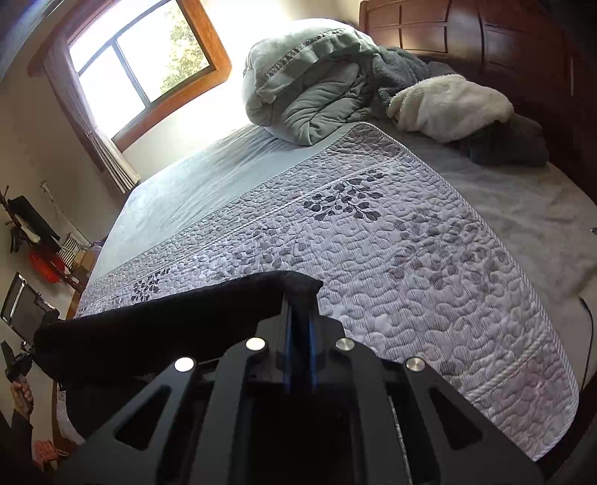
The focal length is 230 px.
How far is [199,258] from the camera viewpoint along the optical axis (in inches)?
20.53

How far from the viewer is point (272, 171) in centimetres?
65.7

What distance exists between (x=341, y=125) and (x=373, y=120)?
4.64 inches

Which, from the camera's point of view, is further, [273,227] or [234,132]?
[234,132]

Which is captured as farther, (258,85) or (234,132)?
(234,132)

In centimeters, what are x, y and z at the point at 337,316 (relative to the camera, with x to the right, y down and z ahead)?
(5.1, 9.7, 29.4)

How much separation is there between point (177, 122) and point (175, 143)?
0.187 m

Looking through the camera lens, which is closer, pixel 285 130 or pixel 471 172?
pixel 471 172

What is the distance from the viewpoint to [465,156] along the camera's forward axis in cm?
39.9

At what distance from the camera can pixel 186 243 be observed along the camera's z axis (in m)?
0.601

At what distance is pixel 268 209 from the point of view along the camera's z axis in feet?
1.730

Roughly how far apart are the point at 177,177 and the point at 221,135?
82.2cm

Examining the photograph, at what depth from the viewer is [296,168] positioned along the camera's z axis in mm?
595

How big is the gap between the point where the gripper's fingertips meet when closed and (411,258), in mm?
240

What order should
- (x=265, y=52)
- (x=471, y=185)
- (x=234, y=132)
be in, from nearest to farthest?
(x=471, y=185), (x=265, y=52), (x=234, y=132)

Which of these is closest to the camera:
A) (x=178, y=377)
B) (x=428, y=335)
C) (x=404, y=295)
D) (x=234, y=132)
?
(x=178, y=377)

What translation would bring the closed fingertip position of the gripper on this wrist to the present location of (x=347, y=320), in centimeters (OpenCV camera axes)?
(6.2, 6.3, 15.5)

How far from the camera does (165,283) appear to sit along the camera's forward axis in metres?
0.510

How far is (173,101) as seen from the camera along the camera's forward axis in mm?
1384

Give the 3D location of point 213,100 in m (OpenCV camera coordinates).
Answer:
(-0.685, -1.147, 1.472)

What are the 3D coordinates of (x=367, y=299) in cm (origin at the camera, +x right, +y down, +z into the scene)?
(9.2, 7.4, 29.4)

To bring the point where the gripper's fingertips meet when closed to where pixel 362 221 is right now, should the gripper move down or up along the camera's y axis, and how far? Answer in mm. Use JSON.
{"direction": "up", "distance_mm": 78}

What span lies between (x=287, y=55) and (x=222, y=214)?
544 millimetres

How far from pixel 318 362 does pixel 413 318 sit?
0.229m

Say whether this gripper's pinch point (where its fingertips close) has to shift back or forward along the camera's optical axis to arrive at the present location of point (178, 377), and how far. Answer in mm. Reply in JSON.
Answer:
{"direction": "back", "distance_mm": 71}

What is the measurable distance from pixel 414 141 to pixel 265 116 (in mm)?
510

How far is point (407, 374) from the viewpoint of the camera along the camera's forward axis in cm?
6.2
